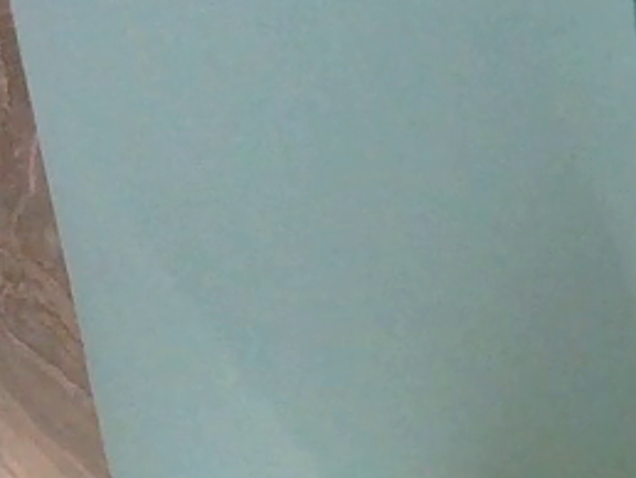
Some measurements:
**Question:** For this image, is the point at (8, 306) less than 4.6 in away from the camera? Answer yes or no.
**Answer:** no

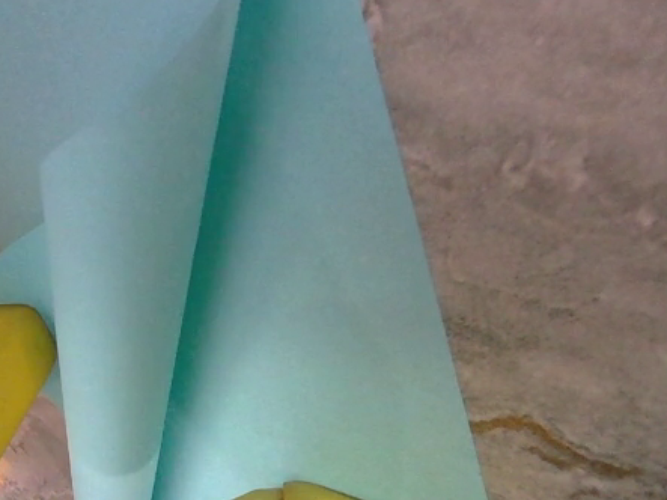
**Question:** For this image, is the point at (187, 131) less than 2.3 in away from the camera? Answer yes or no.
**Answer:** no

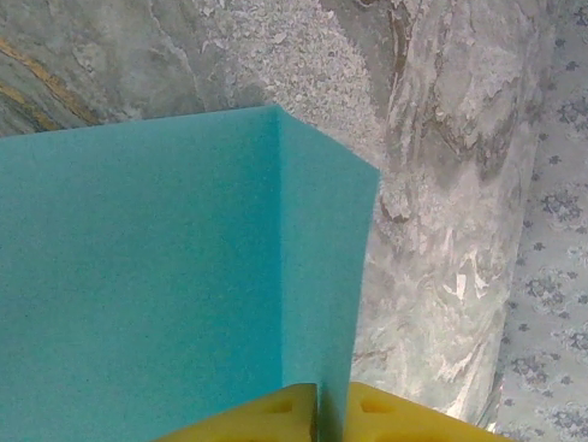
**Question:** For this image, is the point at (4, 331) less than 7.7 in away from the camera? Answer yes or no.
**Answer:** yes

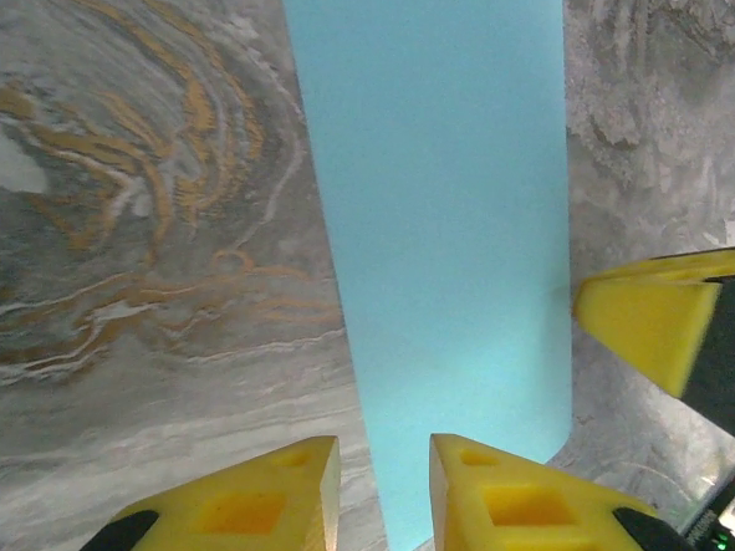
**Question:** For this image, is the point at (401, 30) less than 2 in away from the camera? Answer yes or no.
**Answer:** no

